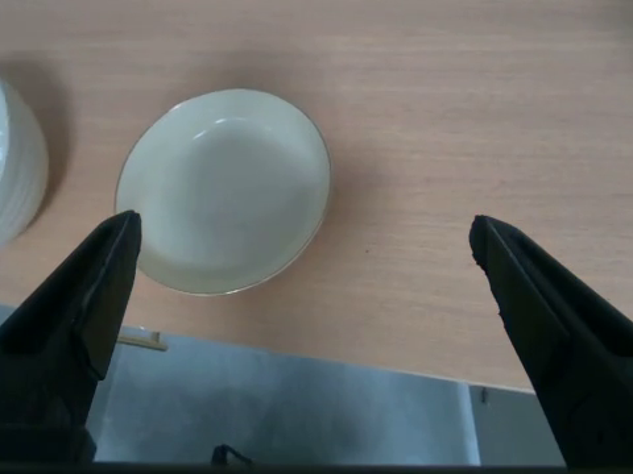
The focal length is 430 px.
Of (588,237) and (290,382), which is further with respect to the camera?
(290,382)

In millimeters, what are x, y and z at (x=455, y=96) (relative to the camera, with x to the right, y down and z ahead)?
(99, -101, 317)

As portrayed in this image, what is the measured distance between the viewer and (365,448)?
93.9 cm

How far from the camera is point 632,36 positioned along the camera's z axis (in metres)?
0.33

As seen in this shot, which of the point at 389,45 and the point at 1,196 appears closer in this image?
the point at 1,196

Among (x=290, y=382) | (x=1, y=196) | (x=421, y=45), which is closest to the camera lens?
(x=1, y=196)

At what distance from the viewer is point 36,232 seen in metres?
0.30

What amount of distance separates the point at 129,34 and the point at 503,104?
0.32m

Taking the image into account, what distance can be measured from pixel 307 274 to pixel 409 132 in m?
0.12

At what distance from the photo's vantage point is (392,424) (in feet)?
3.10

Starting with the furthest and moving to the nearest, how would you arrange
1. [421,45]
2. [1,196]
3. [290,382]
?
[290,382], [421,45], [1,196]

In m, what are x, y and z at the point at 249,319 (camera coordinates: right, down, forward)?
(-0.041, 0.050, 0.261)

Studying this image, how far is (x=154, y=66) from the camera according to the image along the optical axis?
14.05 inches

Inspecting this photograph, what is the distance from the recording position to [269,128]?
1.029 ft

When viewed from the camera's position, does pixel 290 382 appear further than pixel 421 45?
Yes

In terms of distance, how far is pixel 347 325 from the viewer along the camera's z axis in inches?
10.06

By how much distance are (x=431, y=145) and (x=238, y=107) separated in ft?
0.47

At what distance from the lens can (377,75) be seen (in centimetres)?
33.0

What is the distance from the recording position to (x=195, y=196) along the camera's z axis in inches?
11.74

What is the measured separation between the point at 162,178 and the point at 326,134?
12.3 cm

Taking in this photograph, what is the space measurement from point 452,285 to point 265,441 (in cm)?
85.2

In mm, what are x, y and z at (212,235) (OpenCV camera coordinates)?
(-70, -1, 285)

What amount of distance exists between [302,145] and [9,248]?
226mm
